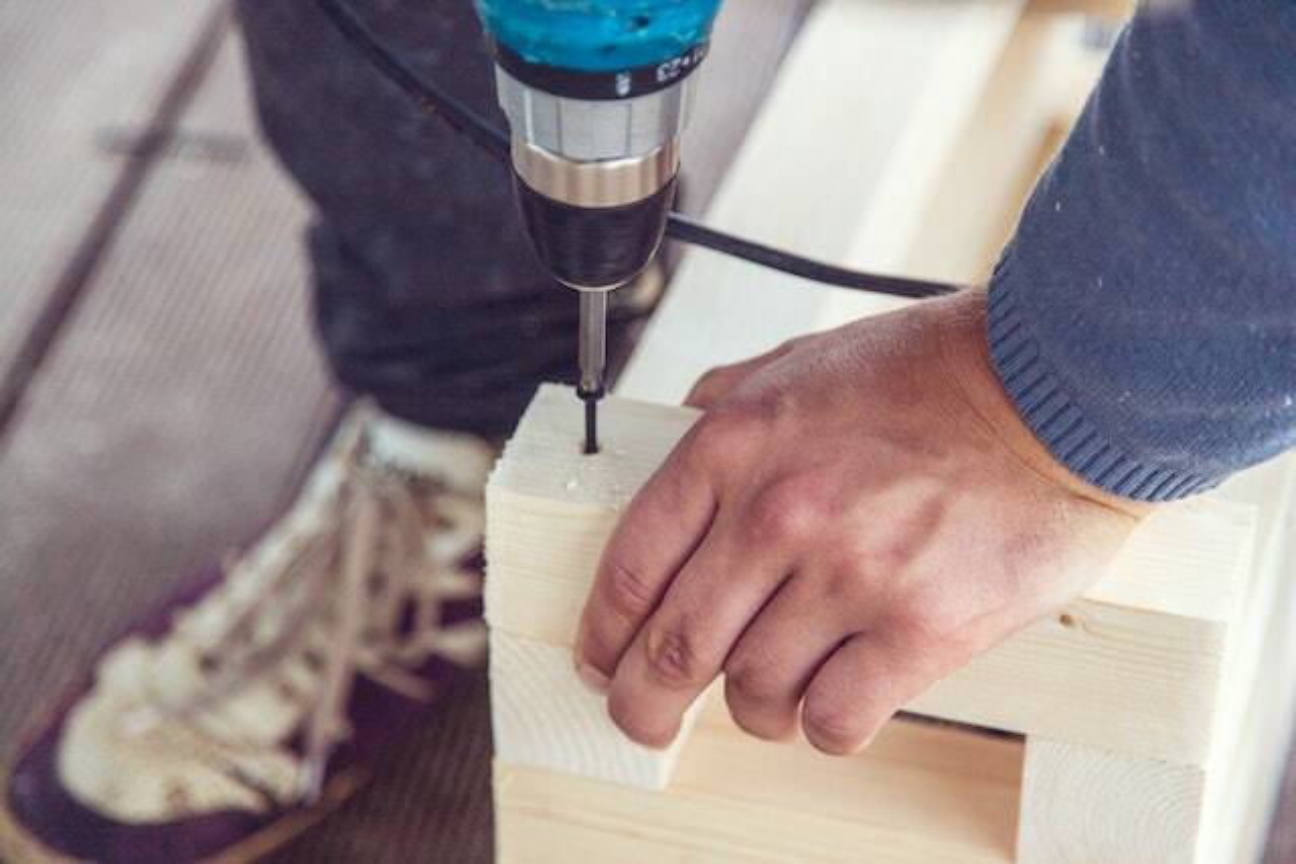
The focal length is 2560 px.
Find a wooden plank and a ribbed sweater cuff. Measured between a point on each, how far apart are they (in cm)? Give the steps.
Wooden plank: pixel (1015, 684), depth ≈ 70.6 cm
Ribbed sweater cuff: pixel (1064, 411), depth ≈ 66.4 cm
Gap across the image ≈ 7.5 cm
Depth gap = 70.6 − 66.4 = 4.2 cm
Distance = √(gap across the image² + depth gap²) = √(7.5² + 4.2²) = 8.6 cm
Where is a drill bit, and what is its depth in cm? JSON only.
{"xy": [592, 361], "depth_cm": 69.4}
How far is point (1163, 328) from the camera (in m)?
0.639
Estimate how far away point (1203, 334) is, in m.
0.635
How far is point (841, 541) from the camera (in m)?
0.671
